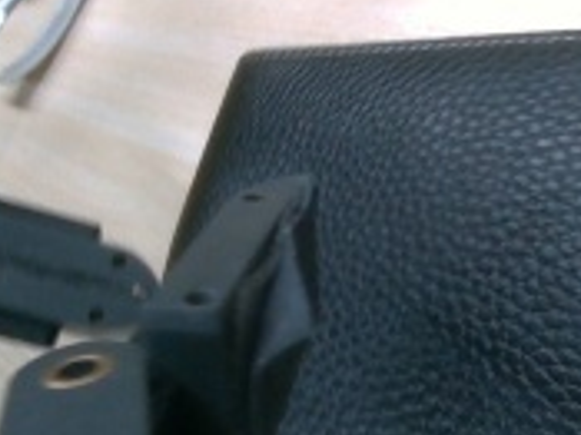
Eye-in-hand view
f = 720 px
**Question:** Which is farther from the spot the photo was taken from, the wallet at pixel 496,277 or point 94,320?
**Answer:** It's point 94,320.

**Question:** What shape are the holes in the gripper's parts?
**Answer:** The holes are round.

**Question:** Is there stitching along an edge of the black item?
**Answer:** Yes, a line of stitching runs along its top edge.

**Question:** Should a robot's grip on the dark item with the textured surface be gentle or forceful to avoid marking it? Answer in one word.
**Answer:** Gentle

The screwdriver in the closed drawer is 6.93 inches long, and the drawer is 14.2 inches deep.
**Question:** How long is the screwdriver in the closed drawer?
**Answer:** 6.93 inches

